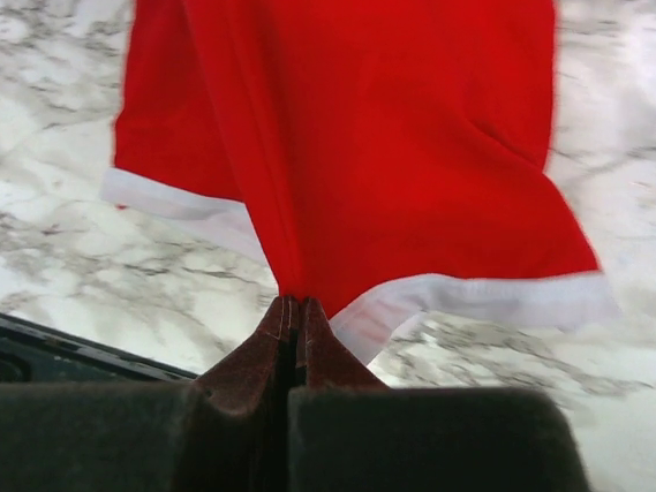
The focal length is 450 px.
> At what distance from the camera does point (479, 115) appear in inches? Number only.
8.1
> At what distance from the camera does point (80, 447) appear in inches? Number only.
1.2
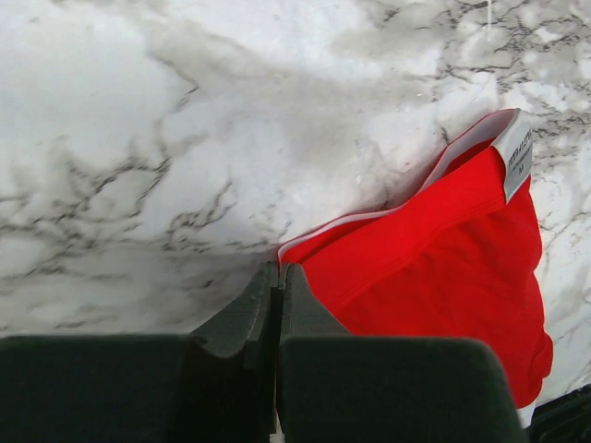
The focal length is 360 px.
> At what distance from the camera does point (468, 249) appear in inches? Number only.
7.9
> At what distance from the camera does point (533, 121) appear in inches? Number only.
8.0
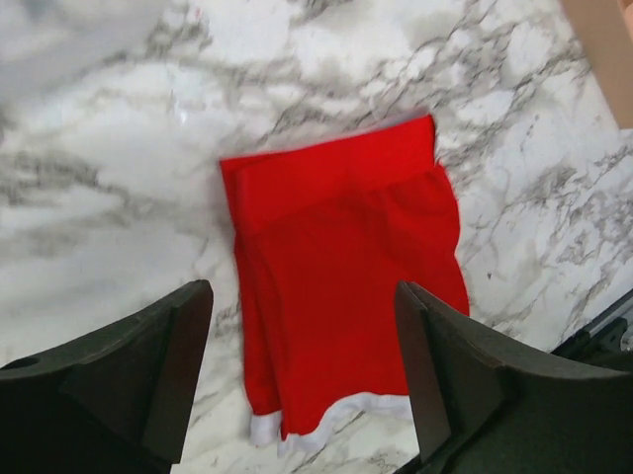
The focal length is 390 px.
> At what distance from the camera does point (490, 165) appear in inches? Number only.
13.4
> At what distance from the camera does point (303, 14) appear in inches? Number only.
8.8
